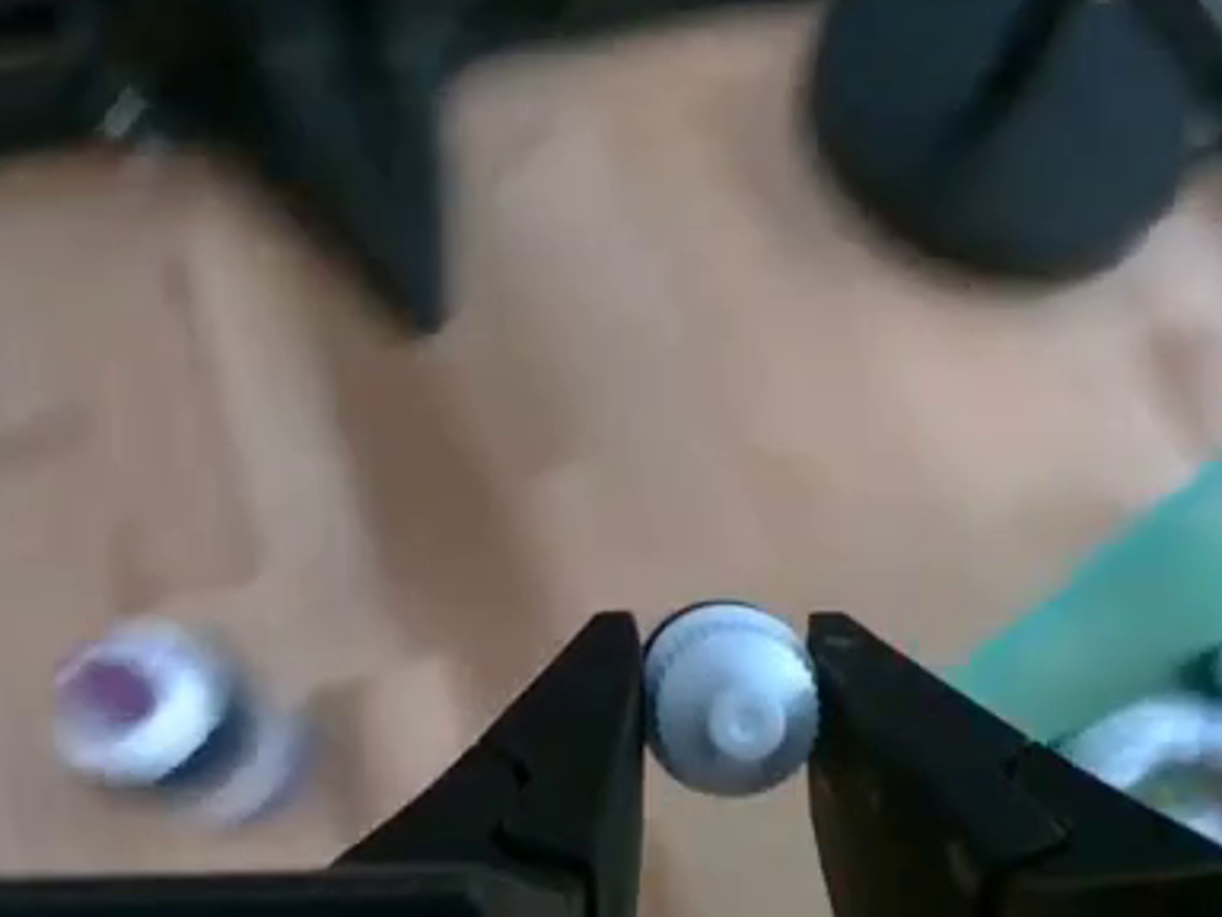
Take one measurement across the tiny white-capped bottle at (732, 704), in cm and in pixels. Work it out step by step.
True size ~ 1.7 cm
Edge pixels: (722, 604), (741, 794)
Apparent size = sqrt((741 - 722)**2 + (794 - 604)**2) = 191 px
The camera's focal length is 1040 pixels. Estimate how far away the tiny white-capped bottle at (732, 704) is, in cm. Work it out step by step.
Depth = focal length * true size / apparent size = 1040 * 1.7 / 191 = 9.3 cm
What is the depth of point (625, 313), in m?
0.363
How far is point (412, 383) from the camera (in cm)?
34.4
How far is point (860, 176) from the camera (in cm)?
37.0
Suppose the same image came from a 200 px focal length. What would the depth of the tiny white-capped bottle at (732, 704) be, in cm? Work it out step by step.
Depth = focal length * true size / apparent size = 200 * 1.7 / 191 = 1.8 cm
